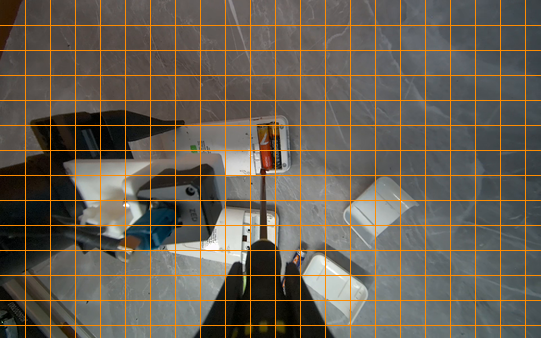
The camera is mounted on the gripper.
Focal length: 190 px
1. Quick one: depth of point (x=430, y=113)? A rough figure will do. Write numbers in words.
eighteen centimetres
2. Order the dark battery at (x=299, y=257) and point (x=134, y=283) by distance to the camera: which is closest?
the dark battery at (x=299, y=257)
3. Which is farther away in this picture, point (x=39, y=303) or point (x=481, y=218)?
point (x=39, y=303)
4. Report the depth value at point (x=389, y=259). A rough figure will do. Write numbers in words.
eighteen centimetres
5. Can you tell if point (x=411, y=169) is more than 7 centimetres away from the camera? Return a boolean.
true
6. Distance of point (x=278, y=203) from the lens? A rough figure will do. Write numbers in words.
twenty-one centimetres
